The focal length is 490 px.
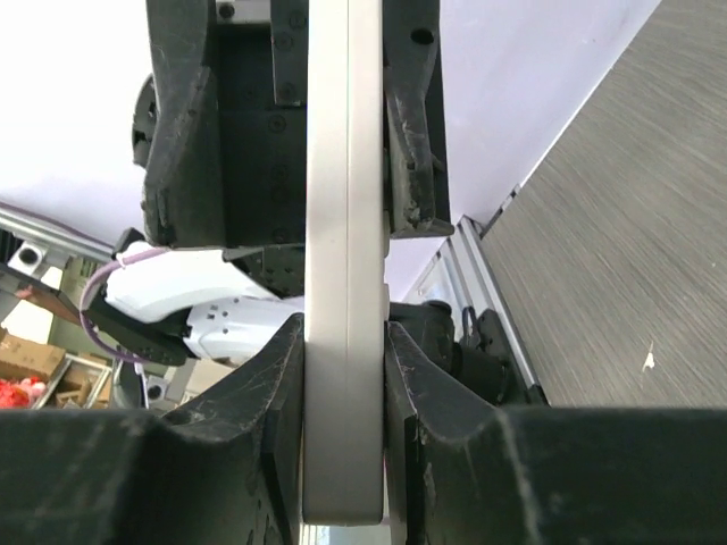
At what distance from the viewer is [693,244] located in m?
0.378

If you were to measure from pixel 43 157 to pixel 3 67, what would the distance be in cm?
11.9

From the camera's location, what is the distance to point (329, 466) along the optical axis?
111 millimetres

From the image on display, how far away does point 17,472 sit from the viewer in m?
0.031

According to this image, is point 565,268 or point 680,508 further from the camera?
point 565,268

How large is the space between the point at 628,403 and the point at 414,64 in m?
0.338

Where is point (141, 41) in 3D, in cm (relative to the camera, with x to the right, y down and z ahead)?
(-27.1, -28.2, 59.1)

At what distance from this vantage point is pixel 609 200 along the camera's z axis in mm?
481

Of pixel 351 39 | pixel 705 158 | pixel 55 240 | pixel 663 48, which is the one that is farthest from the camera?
pixel 55 240

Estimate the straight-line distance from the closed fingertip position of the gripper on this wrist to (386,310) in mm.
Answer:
30

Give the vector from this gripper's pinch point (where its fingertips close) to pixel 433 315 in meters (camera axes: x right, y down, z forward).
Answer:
(0.072, 0.023, 0.324)

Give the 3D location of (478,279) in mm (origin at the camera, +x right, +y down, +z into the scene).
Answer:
(151, 10, 647)

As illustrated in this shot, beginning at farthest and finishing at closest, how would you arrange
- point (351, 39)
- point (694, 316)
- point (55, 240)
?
1. point (55, 240)
2. point (694, 316)
3. point (351, 39)

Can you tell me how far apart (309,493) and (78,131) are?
703 mm

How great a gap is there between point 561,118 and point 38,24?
669mm

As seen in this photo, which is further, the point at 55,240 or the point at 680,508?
the point at 55,240

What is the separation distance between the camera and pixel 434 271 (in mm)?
777

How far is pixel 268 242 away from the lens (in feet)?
0.584

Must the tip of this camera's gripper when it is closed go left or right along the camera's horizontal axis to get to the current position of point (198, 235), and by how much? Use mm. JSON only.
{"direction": "left", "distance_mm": 35}

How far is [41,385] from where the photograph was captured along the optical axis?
340.3cm

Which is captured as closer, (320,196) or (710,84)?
(320,196)

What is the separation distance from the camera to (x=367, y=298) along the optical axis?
0.394 ft

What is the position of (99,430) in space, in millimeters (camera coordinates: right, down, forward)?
(-18, 11, 33)

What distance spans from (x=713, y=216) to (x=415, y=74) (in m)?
0.337

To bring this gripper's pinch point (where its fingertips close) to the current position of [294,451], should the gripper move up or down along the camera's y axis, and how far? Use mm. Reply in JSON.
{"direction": "down", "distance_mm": 21}

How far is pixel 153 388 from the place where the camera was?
0.651 metres

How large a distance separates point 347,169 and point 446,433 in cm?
8.1
